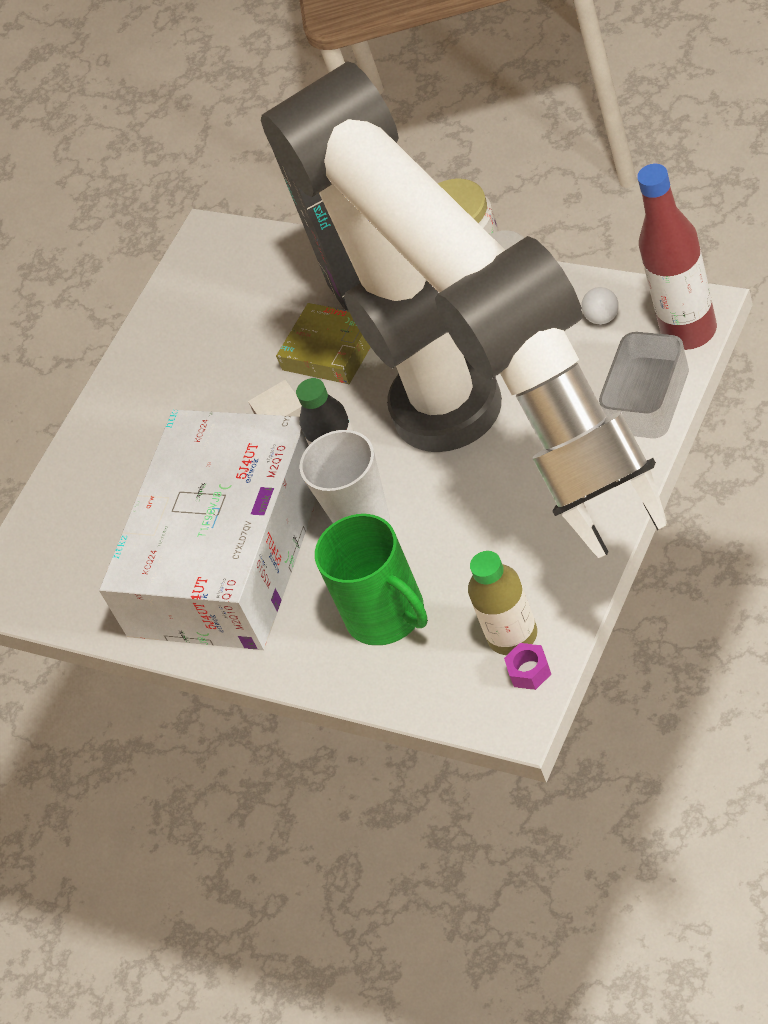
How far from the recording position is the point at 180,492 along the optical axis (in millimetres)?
2395

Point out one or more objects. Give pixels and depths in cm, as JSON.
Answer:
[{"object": "box", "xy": [324, 345], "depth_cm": 255.3}]

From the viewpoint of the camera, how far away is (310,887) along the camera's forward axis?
3.094 m

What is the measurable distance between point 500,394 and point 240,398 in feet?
0.993

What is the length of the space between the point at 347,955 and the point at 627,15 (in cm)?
177.8

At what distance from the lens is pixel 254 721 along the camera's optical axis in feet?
10.767

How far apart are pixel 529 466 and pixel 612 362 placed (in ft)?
0.453

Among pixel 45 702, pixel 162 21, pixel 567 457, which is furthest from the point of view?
pixel 162 21

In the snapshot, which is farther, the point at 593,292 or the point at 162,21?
the point at 162,21

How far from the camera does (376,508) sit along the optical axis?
7.764 ft

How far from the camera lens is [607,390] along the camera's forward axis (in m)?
2.399

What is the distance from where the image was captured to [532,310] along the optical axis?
2042 mm

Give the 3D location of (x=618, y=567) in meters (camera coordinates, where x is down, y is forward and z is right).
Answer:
(0.055, 2.302, 0.232)

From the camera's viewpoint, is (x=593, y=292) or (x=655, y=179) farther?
(x=593, y=292)

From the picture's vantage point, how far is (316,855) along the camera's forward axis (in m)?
3.122

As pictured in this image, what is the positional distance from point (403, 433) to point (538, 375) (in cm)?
41.5

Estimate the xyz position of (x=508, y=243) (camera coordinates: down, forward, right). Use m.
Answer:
(-0.279, 2.421, 0.130)

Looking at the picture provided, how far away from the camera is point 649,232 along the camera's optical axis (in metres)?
2.335
